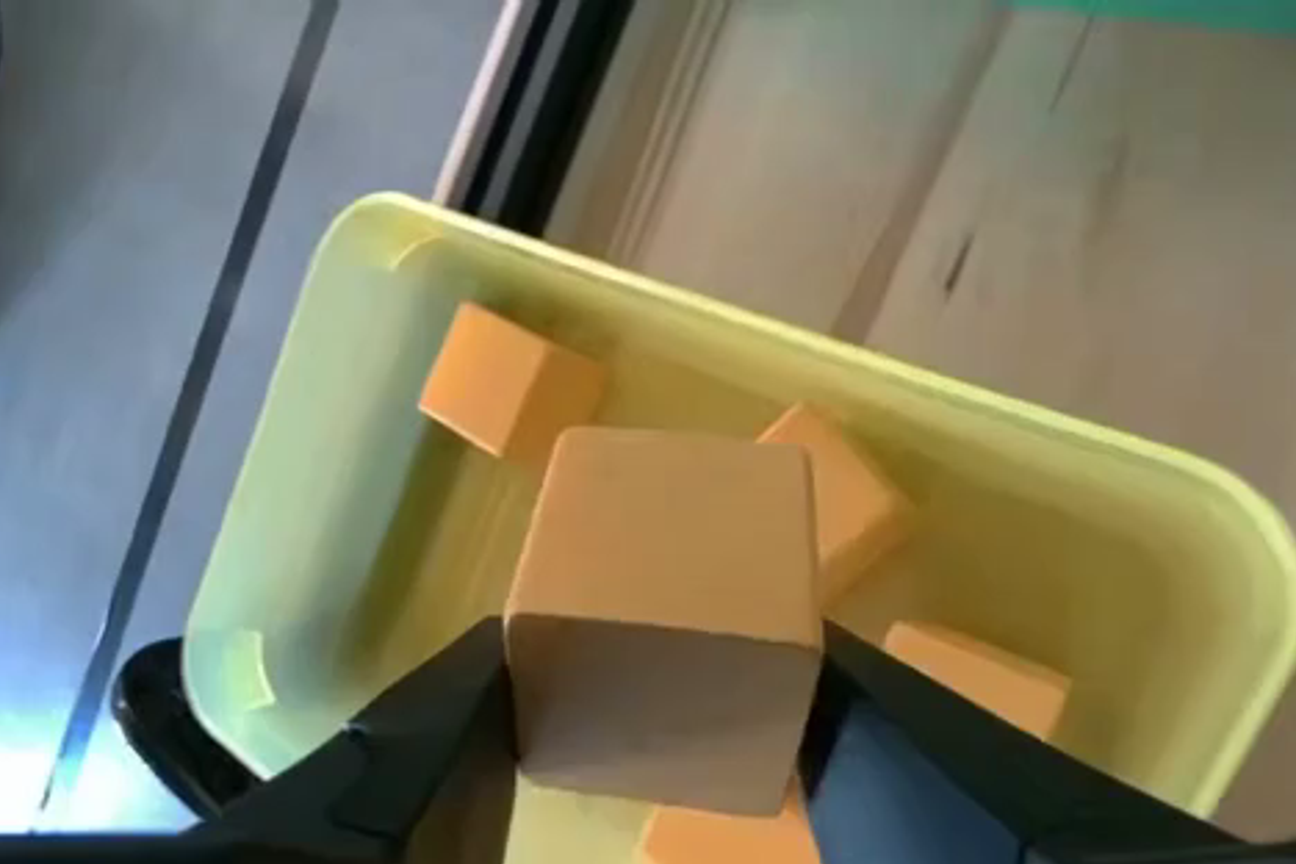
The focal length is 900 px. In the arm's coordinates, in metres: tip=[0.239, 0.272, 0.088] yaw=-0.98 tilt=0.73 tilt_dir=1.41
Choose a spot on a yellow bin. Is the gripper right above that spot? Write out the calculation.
Yellow bin: pixel (342, 441)
Spot straight below the gripper: (665, 663)
Gap right in the image ≈ -0.113 m
Gap up in the image ≈ 0.048 m
Image right, in the arm's axes = (cos(yaw), sin(yaw)) = (cos(-0.98), sin(-0.98)) = (0.557, -0.830)
Image up, in the arm's axes = (-sin(yaw), cos(yaw)) = (0.830, 0.557)
Move = gap right × image right + gap up × image up = -0.113 × (0.557, -0.830) + 0.048 × (0.830, 0.557) = (-0.023, 0.121) m
Goal = tip + move = (0.239, 0.272) + (-0.023, 0.121) = (0.216, 0.393) m
Length of the move = √((-0.023)² + 0.121²) = 0.123 m
Lined up (within 0.02 m)? 0.123 ≥ 0.02, so no
